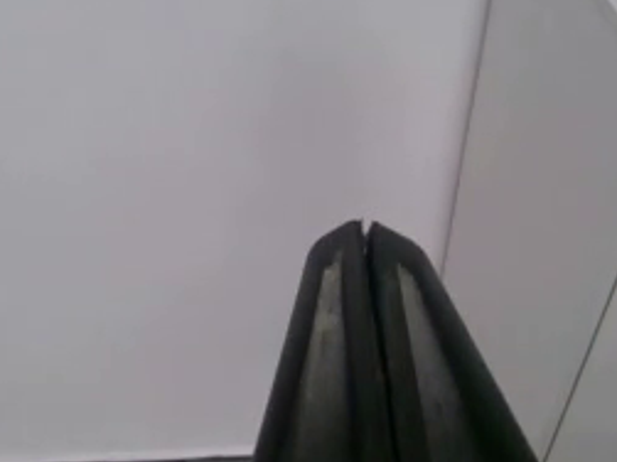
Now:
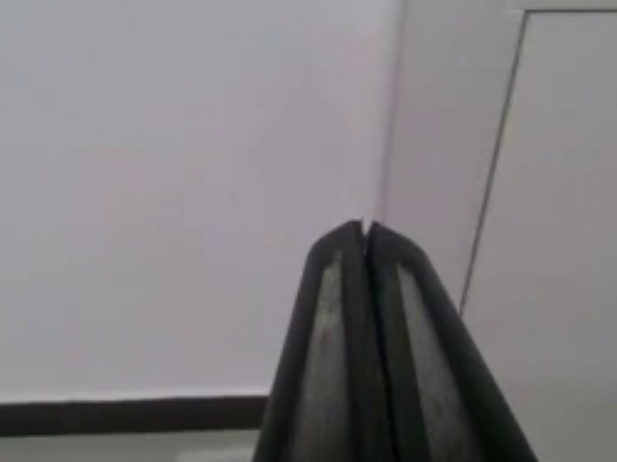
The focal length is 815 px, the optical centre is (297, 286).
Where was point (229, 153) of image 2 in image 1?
[278, 211]
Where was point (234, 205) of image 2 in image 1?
[281, 264]
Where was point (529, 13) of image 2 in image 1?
out of view
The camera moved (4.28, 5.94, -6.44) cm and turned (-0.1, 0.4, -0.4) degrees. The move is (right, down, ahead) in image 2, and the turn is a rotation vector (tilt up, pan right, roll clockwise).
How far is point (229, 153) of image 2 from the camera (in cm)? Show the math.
In image 1: (278, 211)
Lens distortion: small
With the camera's turn undone = (278, 211) rotated by (0.1, -0.4, 0.4) degrees = (273, 209)
Parallax in y = 209 - 153 = 56 px
Pixels from centre = 209 - 286 = -77 px
Depth = (focal length * move down - pixels from centre * move ahead) / parallax = (815 * 5.94 - (-77) * (-6.44)) / 56 = (4841.1 - 495.88) / 56 = 4345.22 / 56 = 77.6 cm
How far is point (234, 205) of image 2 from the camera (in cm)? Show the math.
In image 1: (281, 264)
Lens distortion: small
With the camera's turn undone = (281, 264) rotated by (0.1, -0.4, 0.4) degrees = (275, 262)
Parallax in y = 262 - 205 = 57 px
Pixels from centre = 262 - 286 = -24 px
Depth = (focal length * move down - pixels from centre * move ahead) / parallax = (815 * 5.94 - (-24) * (-6.44)) / 57 = (4841.1 - 154.56) / 57 = 4686.54 / 57 = 82.2 cm
